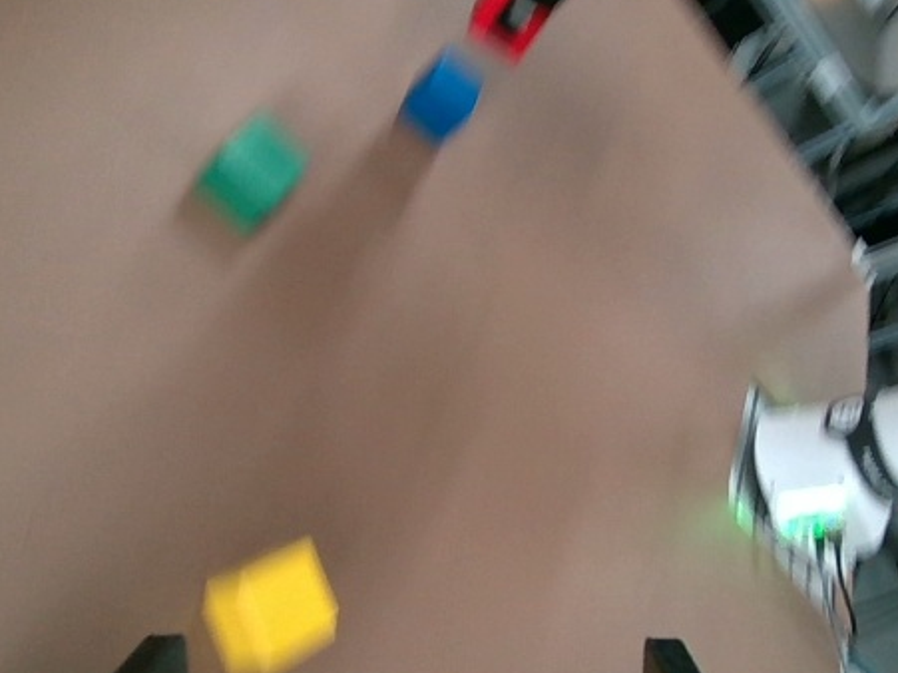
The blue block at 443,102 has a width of 75 mm.
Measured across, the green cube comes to 69 mm.
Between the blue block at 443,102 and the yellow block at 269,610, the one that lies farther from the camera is the blue block.
